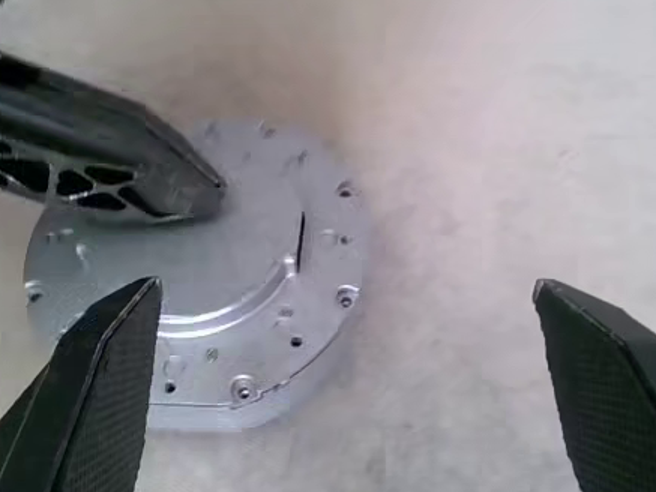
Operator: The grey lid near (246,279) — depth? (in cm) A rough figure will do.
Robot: 14 cm
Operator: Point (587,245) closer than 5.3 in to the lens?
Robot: no
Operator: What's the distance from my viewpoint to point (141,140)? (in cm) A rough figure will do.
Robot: 12 cm
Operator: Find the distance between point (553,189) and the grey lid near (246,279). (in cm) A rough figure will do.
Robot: 12 cm
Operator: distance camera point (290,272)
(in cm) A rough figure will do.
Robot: 15 cm
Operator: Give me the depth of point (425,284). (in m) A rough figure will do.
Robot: 0.18 m
